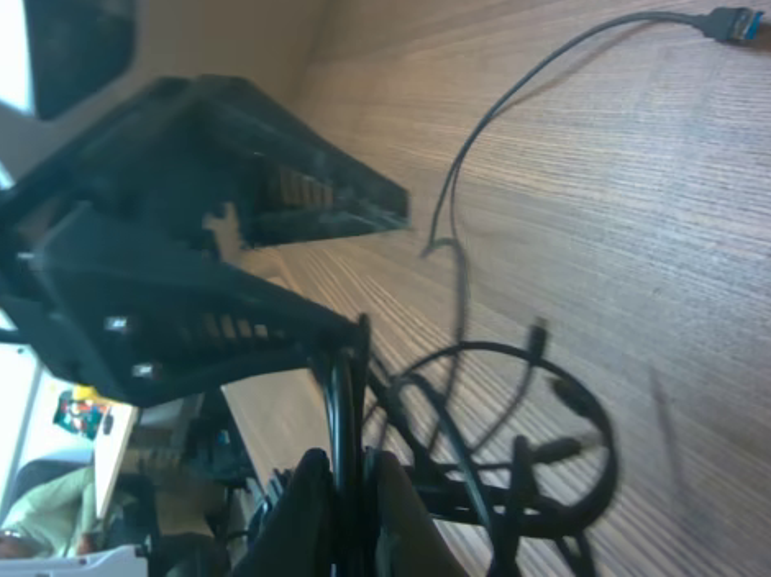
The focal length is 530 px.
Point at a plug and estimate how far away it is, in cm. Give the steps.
Position in the image: (729, 25)
Edge pixels: (701, 23), (758, 26)
Size in pixels = sqrt((758 - 701)^2 + (26 - 23)^2) = 57 px
Physical size: about 2.8 cm
Distance from the camera = focal length * physical size / size in pixels = 530 * 2.8 / 57 = 26.0 cm
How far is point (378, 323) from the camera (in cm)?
49.5
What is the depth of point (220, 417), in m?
2.43
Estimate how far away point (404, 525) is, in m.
0.07
